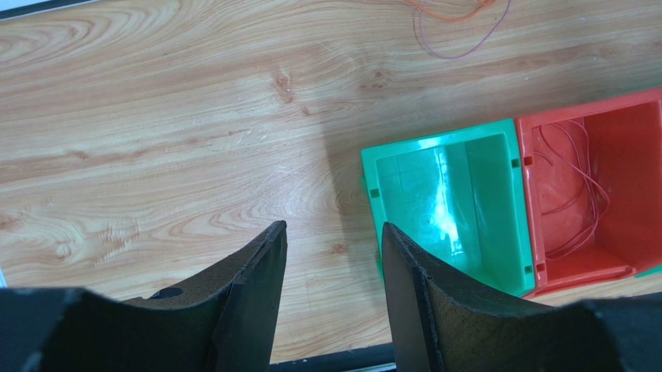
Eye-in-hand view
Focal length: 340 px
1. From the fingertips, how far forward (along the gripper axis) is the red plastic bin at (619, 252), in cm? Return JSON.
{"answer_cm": 7.9}
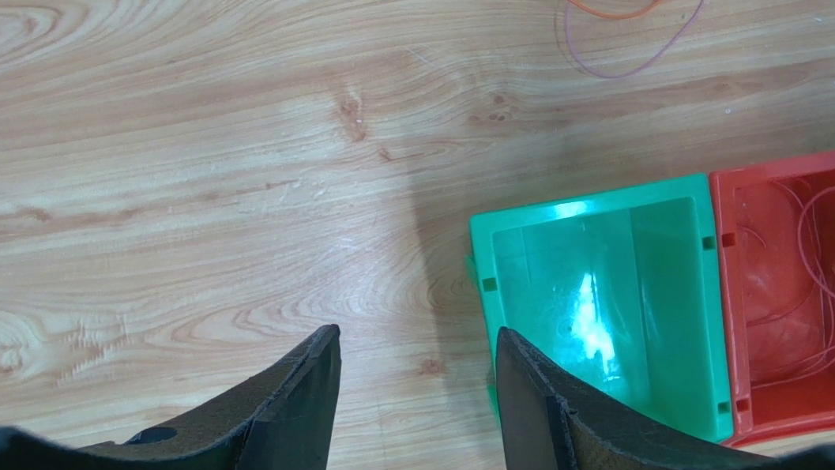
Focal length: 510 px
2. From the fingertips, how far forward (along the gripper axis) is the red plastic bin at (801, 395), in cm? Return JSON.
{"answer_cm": 7.1}
